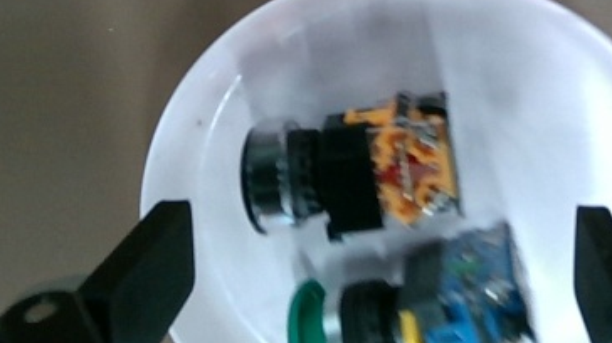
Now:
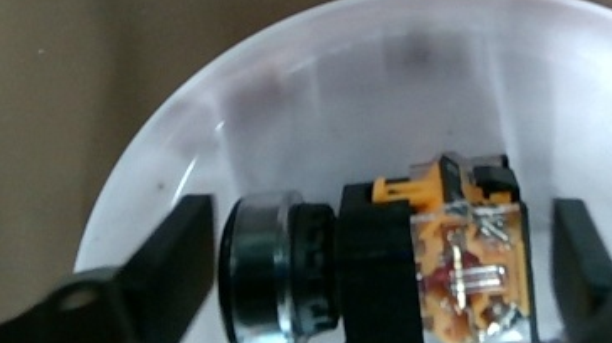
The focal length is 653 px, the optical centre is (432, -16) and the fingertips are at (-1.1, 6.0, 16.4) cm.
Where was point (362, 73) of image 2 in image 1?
[338, 34]
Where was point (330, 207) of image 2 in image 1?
[316, 129]
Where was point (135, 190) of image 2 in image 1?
[180, 127]
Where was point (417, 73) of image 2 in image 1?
[379, 33]
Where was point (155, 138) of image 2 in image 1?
[191, 89]
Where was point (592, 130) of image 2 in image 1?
[506, 72]
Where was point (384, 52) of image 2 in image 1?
[354, 19]
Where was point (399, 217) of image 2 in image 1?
[361, 131]
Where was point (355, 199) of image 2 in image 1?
[333, 122]
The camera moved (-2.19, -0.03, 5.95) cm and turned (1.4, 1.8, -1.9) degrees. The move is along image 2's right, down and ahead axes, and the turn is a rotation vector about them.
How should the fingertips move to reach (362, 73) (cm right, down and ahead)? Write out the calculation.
In image 1: (338, 34)
Lens distortion: small
Without the rotation = (338, 34) rotated by (-1.4, -1.8, 1.9) degrees = (315, 47)
Shift in x = 315 - 362 = -47 px
Pixels from centre = 315 - 432 = -117 px
Depth = (focal length * move right - pixels from centre * move ahead) / shift = (653 * (-2.19) - (-117) * 5.95) / (-47) = (-1430.07 - (-696.15)) / (-47) = -733.92 / (-47) = 15.6 cm
Right of the camera = (x - centre x) * depth / focal length = (362 - 432) * 15.6 / 653 = -1.7 cm
Down from the camera = (y - centre y) * depth / focal length = (73 - (-16)) * 15.6 / 653 = 2.1 cm
From the fingertips = (right, down, depth) - fingertips = (-1.7, 2.1, 15.6) - (-1.1, 6.0, 16.4) = (-0.6, -3.9, -0.8) cm
Between the fingers? no
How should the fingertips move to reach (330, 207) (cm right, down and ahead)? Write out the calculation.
In image 1: (316, 129)
Lens distortion: small
Without the rotation = (316, 129) rotated by (-1.4, -1.8, 1.9) degrees = (289, 142)
Shift in y = 142 - 207 = -65 px
Pixels from centre = 142 - (-16) = 158 px
Depth = (focal length * move down - pixels from centre * move ahead) / shift = (653 * (-0.03) - 158 * 5.95) / (-65) = (-19.59 - 940.1) / (-65) = -959.69 / (-65) = 14.8 cm
Right of the camera = (x - centre x) * depth / focal length = (330 - 432) * 14.8 / 653 = -2.3 cm
Down from the camera = (y - centre y) * depth / focal length = (207 - (-16)) * 14.8 / 653 = 5.1 cm
From the fingertips = (right, down, depth) - fingertips = (-2.3, 5.1, 14.8) - (-1.1, 6.0, 16.4) = (-1.2, -0.9, -1.6) cm
Between the fingers? maybe
